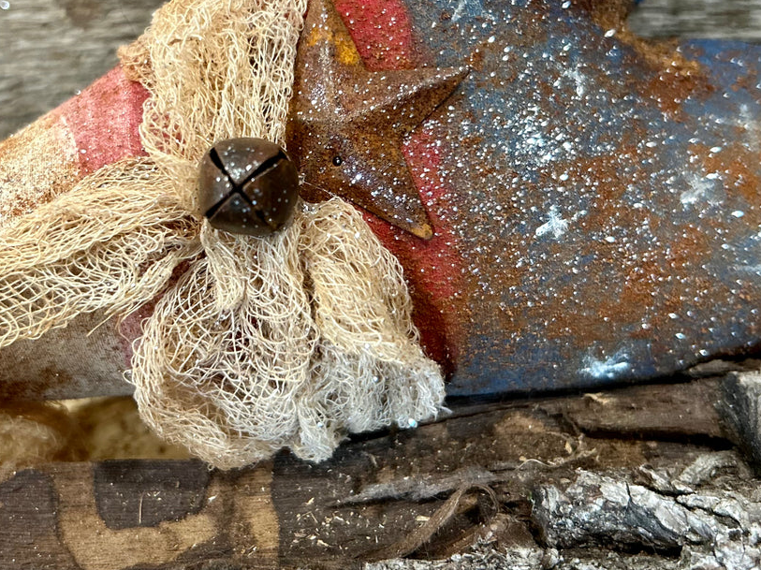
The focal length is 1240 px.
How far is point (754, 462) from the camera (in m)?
0.157
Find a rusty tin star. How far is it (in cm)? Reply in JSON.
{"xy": [358, 121], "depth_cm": 15.0}
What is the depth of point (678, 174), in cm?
15.7
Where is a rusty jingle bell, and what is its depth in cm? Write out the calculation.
Location: (247, 186)
Edge pixels: (201, 163), (293, 209)
Size in the image = sqrt((293 - 201)^2 + (209 - 163)^2) = 103 px
True size: about 1.1 cm
Depth = focal length * true size / size in the image = 1240 * 1.1 / 103 = 13.2 cm
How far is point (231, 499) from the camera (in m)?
0.161
